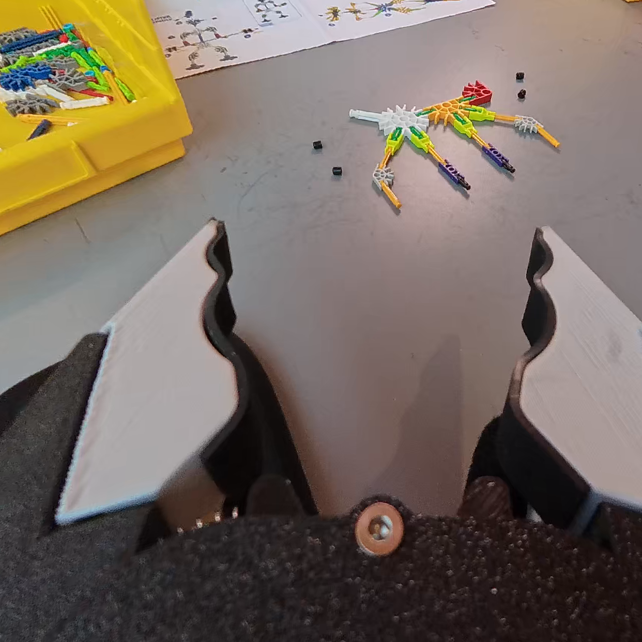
depth of the surface at <111, 86>
Reply in plain English.
The estimated depth of the surface at <111, 86> from the camera is 35.4 cm.

How far is the surface at <152, 227> from where the picture was taken? Reply in plain English.
The surface at <152, 227> has a depth from the camera of 27.4 cm.

At what distance from the camera does the surface at <482, 127> appear? Reply in plain English.
From the lens, the surface at <482, 127> is about 28.3 cm away.

Find the depth of the surface at <613, 113>. Reply in plain English.
The surface at <613, 113> appears at a camera distance of 27.2 cm.

